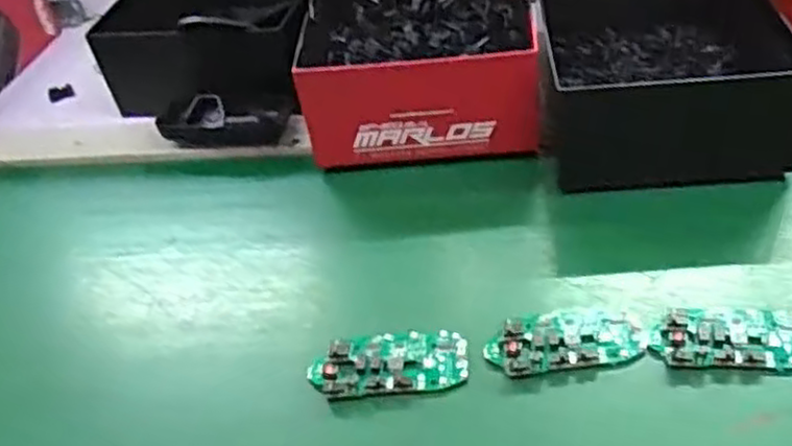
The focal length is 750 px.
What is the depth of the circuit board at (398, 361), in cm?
47.2
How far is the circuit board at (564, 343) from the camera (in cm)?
47.3
